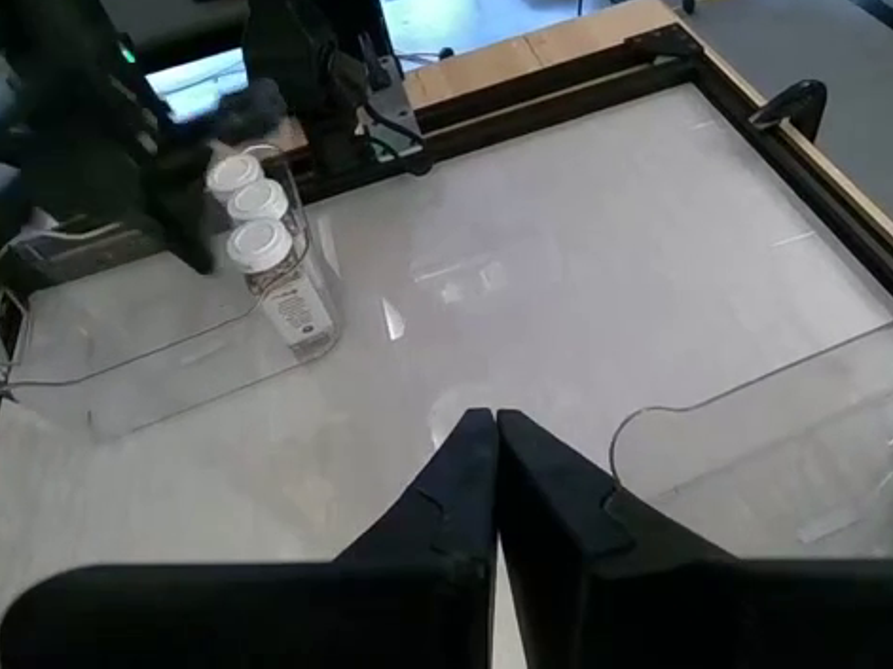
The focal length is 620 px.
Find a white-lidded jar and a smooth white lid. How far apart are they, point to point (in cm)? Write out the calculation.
White-lidded jar: at (298, 306), depth ≈ 47.5 cm
Smooth white lid: at (234, 173), depth ≈ 49.8 cm
Difference across the image ≈ 12.3 cm
Depth difference = 49.8 - 47.5 = 2.3 cm
Total distance = sqrt(difference across the image^2 + depth difference^2) = sqrt(12.3^2 + 2.3^2) = 12.5 cm
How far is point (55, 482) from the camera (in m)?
0.491
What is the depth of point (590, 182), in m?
0.573
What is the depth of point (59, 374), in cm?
56.2
